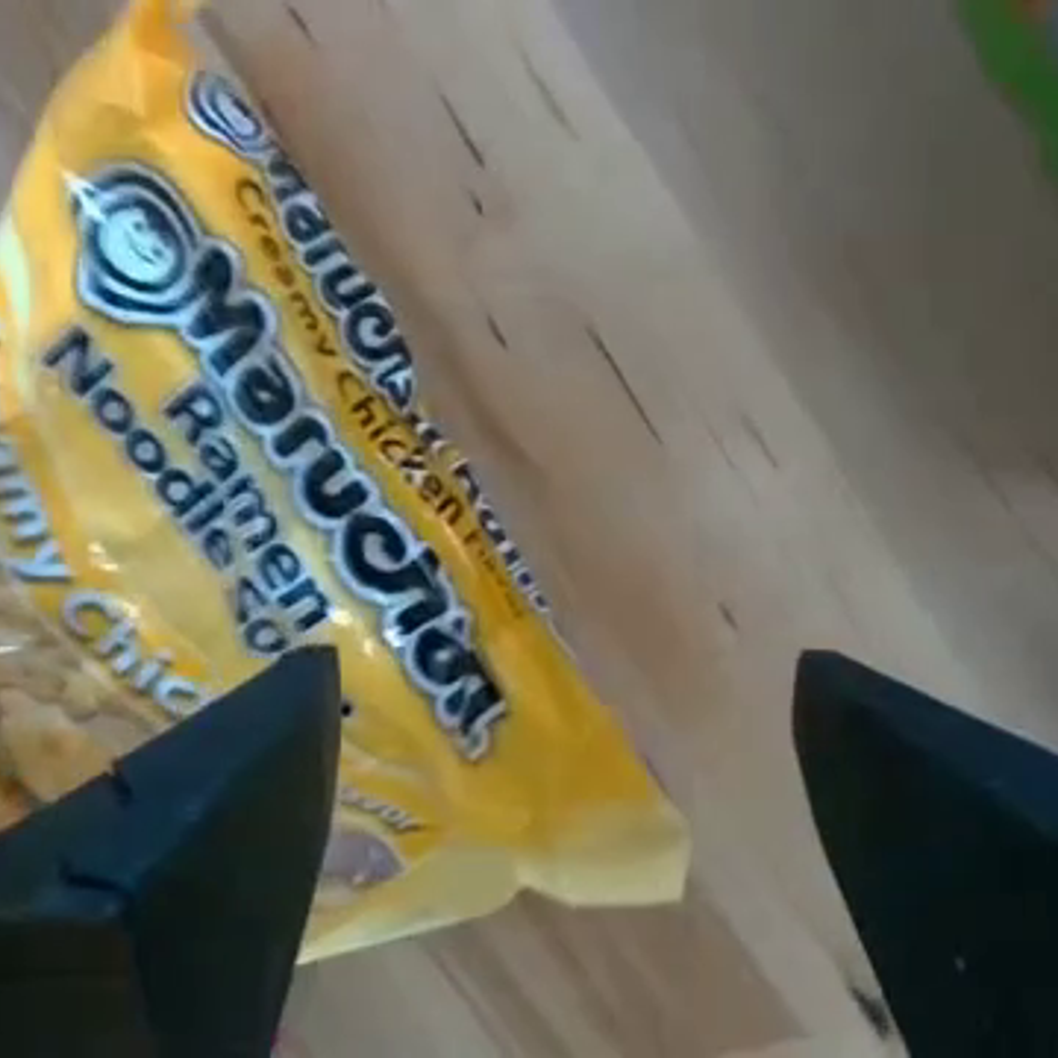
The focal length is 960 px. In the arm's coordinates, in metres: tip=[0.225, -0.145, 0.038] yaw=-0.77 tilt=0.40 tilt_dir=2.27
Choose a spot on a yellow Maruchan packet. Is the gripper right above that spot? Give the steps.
Yellow Maruchan packet: pixel (154, 495)
Where the gripper would land: (663, 556)
Gap right in the image ≈ -0.060 m
Gap up in the image ≈ 0.016 m
Image right, in the arm's axes = (cos(yaw), sin(yaw)) = (cos(-0.77), sin(-0.77)) = (0.718, -0.696)
Image up, in the arm's axes = (-sin(yaw), cos(yaw)) = (0.696, 0.718)
Move = gap right × image right + gap up × image up = -0.060 × (0.718, -0.696) + 0.016 × (0.696, 0.718) = (-0.032, 0.053) m
New position = tip + move = (0.225, -0.145) + (-0.032, 0.053) = (0.193, -0.092) m
Distance to move = √((-0.032)² + 0.053²) = 0.062 m
Lined up (within 0.02 m)? 0.062 ≥ 0.02, so no
